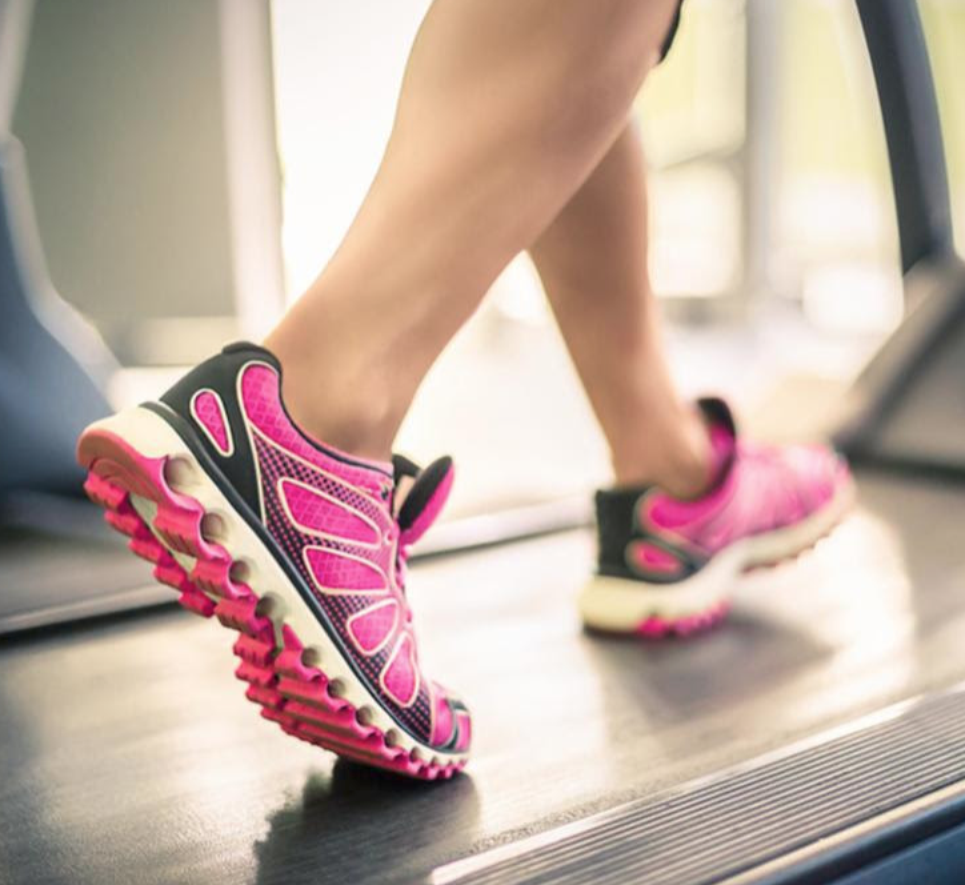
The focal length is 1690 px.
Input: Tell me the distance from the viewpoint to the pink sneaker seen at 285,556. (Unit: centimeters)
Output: 87.9 centimetres
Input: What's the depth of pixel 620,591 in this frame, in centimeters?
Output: 127.7 centimetres
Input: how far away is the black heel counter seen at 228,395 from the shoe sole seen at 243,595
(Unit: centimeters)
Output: 10.5 centimetres
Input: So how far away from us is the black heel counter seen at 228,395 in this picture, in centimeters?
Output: 88.1 centimetres
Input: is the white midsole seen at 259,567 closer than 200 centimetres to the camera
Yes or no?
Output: yes
